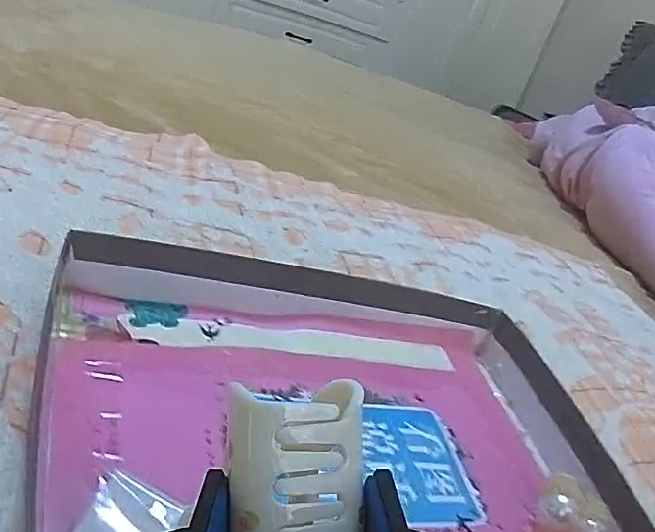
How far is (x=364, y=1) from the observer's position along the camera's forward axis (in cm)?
254.3

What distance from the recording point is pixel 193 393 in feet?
0.938

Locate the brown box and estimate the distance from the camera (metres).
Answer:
[581,428], 0.338 metres

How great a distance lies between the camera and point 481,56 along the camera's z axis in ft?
9.147

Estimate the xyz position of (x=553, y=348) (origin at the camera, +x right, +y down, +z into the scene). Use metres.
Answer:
(0.193, 0.066, 0.486)

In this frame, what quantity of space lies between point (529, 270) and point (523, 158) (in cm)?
88.6

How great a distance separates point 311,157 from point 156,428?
492 millimetres

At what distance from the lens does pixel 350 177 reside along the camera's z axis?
693 mm

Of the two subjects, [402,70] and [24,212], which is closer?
[24,212]

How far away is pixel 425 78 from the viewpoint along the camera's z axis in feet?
9.156

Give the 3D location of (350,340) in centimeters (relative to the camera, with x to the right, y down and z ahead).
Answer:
(1.4, 4.7, 37.9)

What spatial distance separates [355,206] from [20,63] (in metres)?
0.468

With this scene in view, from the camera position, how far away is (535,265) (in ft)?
2.234

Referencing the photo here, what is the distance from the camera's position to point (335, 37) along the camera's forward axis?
102.54 inches

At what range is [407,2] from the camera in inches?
101.69

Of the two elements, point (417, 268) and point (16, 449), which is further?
point (417, 268)

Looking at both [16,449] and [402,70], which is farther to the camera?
[402,70]

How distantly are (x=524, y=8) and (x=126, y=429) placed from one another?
299.2cm

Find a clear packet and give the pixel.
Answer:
(120, 526)

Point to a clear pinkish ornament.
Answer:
(571, 521)
